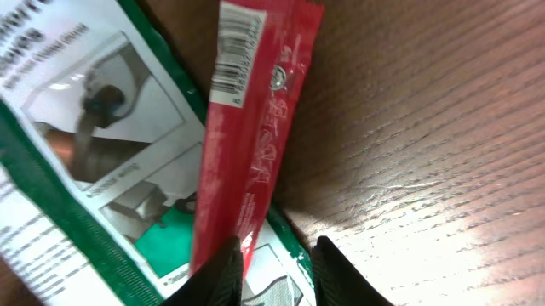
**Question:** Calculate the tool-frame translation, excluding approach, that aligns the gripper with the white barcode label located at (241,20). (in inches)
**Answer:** Left: 0.3 in; up: 2.8 in

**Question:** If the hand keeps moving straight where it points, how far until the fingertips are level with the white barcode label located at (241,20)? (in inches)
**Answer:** Around 0.7 in

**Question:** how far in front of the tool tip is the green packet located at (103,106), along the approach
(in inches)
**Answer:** Around 1.1 in

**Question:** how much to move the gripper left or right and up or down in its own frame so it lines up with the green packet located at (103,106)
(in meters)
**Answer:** Left: 0.062 m; up: 0.043 m

